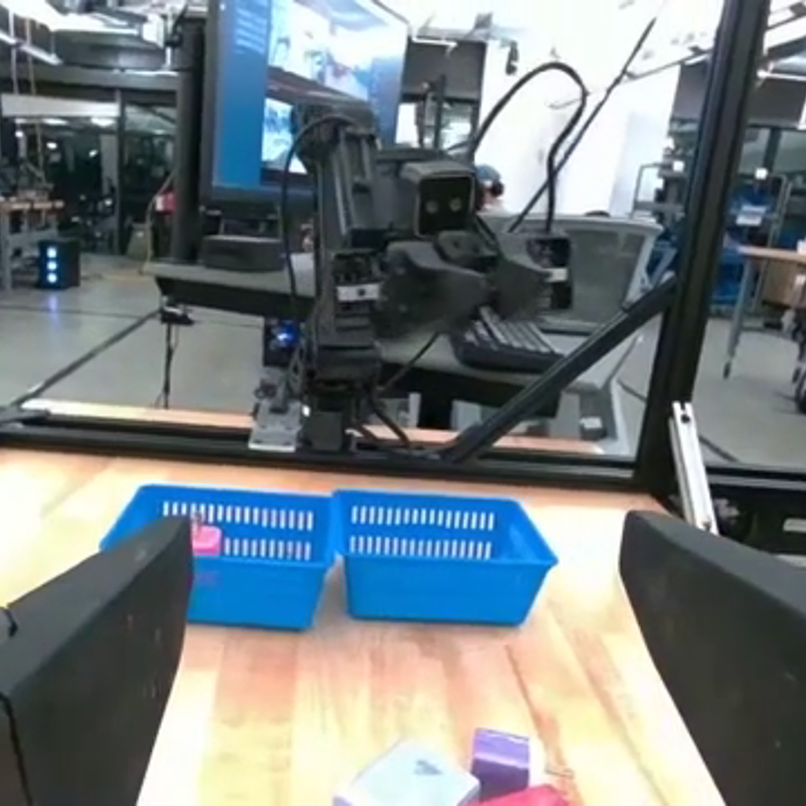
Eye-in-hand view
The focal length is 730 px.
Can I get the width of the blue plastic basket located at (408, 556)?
0.141 m.
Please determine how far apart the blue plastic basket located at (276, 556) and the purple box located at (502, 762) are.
0.257 m.
